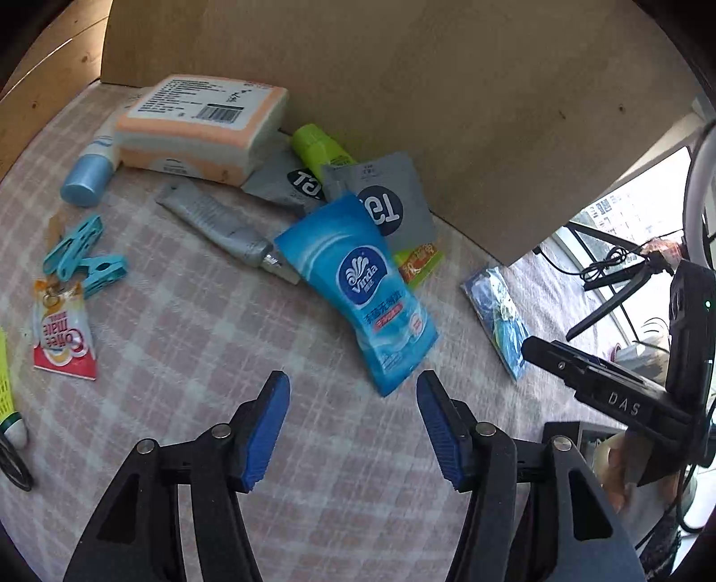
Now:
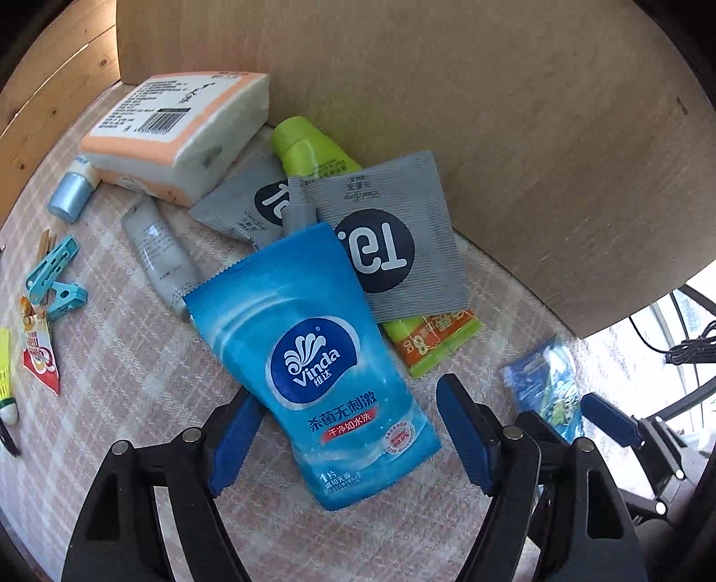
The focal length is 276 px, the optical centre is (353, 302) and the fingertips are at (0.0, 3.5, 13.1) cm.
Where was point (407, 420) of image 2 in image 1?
[418, 311]
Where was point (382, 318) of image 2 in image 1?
[389, 252]
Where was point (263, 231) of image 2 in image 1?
[306, 200]
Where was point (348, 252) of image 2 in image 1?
[366, 210]
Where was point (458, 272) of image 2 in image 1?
[429, 223]
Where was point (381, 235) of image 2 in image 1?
[383, 201]
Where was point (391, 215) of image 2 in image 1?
[388, 189]
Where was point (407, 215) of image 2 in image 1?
[397, 189]
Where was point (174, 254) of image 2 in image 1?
[230, 219]
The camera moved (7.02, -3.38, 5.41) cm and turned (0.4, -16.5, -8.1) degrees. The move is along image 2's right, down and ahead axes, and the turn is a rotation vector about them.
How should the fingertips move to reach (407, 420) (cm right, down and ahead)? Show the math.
In image 1: (418, 311)
Lens distortion: small
With the camera's turn undone = (418, 311) rotated by (-0.4, 16.5, 8.1) degrees = (508, 330)
Parallax in x = 508 - 407 = 101 px
Pixels from centre = 508 - 353 = 155 px
Depth = (focal length × move right - pixels from centre × move ahead) / parallax = (276 × 7.02 - 155 × 5.41) / 101 = (1937.52 - 838.55) / 101 = 1098.97 / 101 = 10.9 cm
Right of the camera ≈ 2.3 cm
Down from the camera ≈ 5.0 cm
Offset = (right, down, depth) - fingertips = (2.3, 5.0, 10.9) - (0.0, 3.5, 13.1) = (2.3, 1.5, -2.2) cm
Between the fingers? maybe
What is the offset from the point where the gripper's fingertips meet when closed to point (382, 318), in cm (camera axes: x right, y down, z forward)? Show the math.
In image 1: (389, 252)
Lens distortion: small
With the camera's turn undone = (389, 252) rotated by (-0.4, 16.5, 8.1) degrees = (483, 262)
Parallax in x = 483 - 382 = 101 px
Pixels from centre = 483 - 353 = 130 px
Depth = (focal length × move right - pixels from centre × move ahead) / parallax = (276 × 7.02 - 130 × 5.41) / 101 = (1937.52 - 703.3) / 101 = 1234.22 / 101 = 12.2 cm
Right of the camera = (x - centre x) × depth / focal length = (382 - 353) × 12.2 / 276 = 1.3 cm
Down from the camera = (y - centre y) × depth / focal length = (318 - 302) × 12.2 / 276 = 0.7 cm
Offset = (right, down, depth) - fingertips = (1.3, 0.7, 12.2) - (0.0, 3.5, 13.1) = (1.3, -2.8, -0.9) cm
Between the fingers? no
